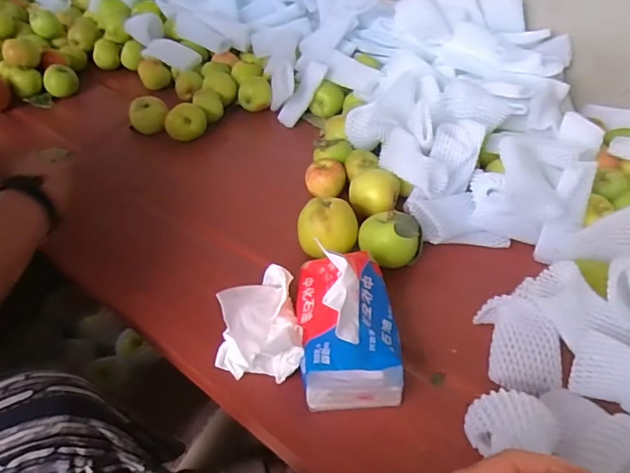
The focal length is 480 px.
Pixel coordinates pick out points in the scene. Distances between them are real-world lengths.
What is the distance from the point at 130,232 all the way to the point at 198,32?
1.862 feet

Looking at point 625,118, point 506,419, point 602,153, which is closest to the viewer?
point 506,419

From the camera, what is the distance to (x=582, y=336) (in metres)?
0.426

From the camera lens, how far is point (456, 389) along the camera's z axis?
0.478 meters

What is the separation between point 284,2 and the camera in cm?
103.3

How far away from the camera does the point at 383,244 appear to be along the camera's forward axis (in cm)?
55.1

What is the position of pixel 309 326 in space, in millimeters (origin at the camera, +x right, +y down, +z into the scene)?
(-6, 88, 473)

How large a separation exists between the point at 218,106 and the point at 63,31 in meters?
0.503

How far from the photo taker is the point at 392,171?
0.632 meters

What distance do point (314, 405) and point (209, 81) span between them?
679mm

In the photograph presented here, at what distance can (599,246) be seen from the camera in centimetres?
53.8

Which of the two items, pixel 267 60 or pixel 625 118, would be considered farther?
pixel 267 60

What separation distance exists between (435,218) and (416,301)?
0.324ft

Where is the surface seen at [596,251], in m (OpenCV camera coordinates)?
(0.313, 0.016, 0.536)

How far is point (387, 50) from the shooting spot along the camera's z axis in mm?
891

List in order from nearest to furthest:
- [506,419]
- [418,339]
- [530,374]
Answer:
[506,419]
[530,374]
[418,339]

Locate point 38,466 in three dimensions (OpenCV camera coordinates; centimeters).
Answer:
(-22.9, 19.0, 40.0)

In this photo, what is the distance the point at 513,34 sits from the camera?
805mm

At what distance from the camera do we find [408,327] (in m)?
0.510

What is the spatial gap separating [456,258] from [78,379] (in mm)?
434

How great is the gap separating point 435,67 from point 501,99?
0.515ft

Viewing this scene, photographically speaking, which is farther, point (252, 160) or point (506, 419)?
point (252, 160)

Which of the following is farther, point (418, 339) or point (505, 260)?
point (505, 260)
